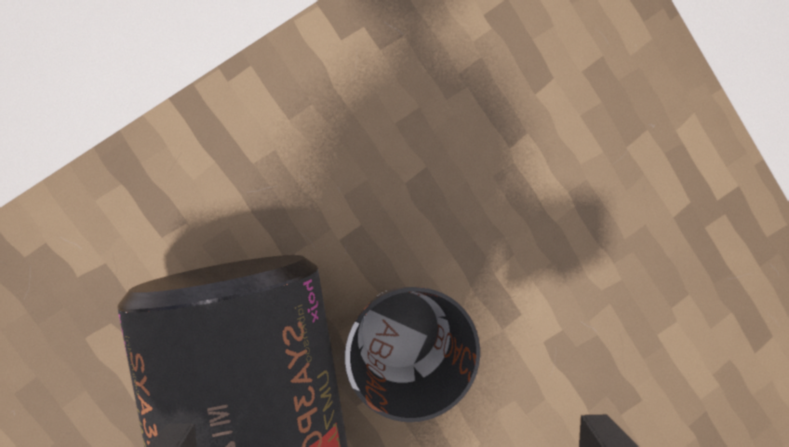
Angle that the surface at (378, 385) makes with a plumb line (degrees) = 11
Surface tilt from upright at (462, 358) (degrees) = 10
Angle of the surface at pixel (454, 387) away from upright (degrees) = 9
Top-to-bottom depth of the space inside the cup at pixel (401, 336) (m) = 0.035
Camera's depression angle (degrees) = 82
